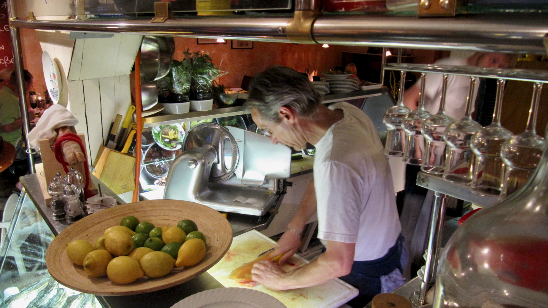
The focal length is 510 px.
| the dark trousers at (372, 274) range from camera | 1.8 metres |
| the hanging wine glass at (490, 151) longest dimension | 0.2 metres |
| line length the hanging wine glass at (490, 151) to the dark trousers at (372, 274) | 1.0 metres |
